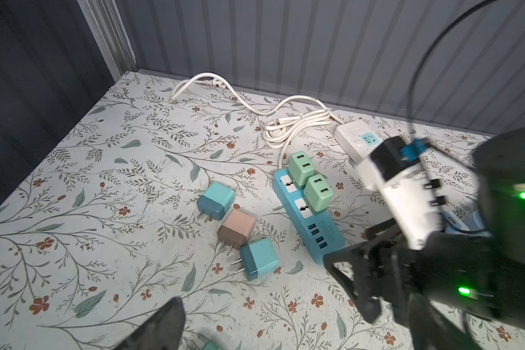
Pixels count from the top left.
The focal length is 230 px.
Would someone who claims the white power strip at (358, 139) lies right of the image centre be mistaken? Format: JSON
Answer:
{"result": "no"}
To guard the white power strip against a sideways collision with the teal plug at (260, 262), on which side of the white power strip should a bumper go, right or left? Format: JSON
Answer:
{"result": "left"}
In a Cartesian frame with y pointing up over the image, would subtracting the y of the teal plug at (260, 262) from the y of the white power strip give a negative or positive number? Format: JSON
Answer:
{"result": "positive"}
